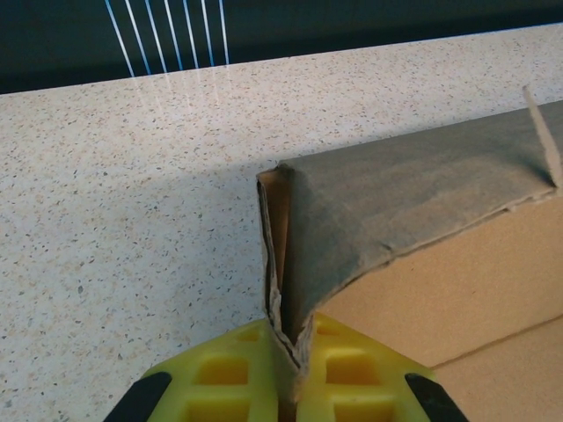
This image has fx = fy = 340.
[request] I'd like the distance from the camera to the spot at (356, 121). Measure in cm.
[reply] about 33.9 cm
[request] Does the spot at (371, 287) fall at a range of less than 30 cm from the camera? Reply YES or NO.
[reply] YES
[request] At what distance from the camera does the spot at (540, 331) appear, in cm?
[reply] about 18.0 cm
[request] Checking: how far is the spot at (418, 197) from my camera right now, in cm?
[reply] about 6.4 cm
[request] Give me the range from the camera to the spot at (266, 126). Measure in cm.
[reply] about 33.2 cm
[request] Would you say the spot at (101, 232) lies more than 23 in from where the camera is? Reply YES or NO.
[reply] NO
